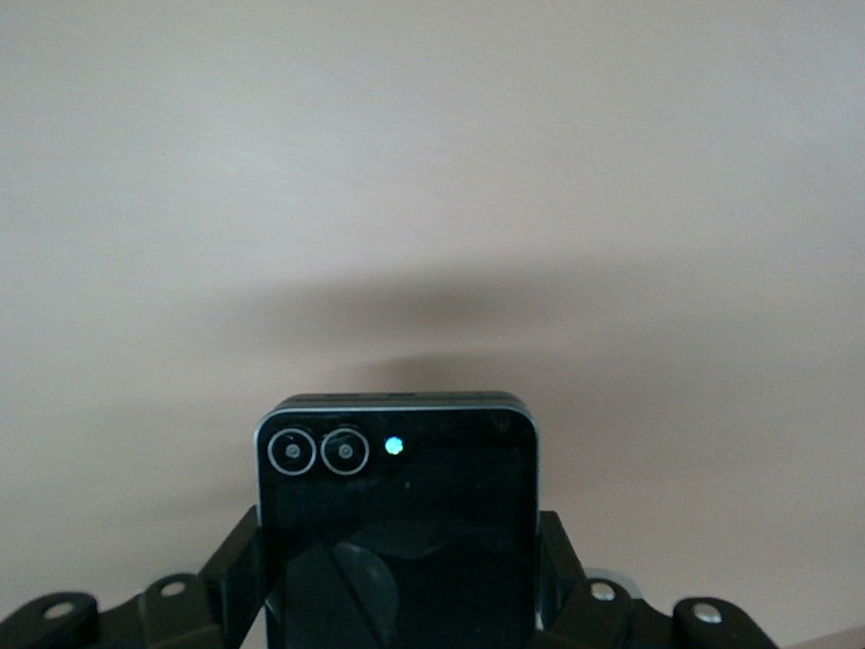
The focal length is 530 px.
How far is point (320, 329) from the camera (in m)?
0.242
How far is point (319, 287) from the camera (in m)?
0.238
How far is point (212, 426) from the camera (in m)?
0.245
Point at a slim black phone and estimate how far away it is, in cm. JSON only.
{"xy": [398, 507], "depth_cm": 13.7}
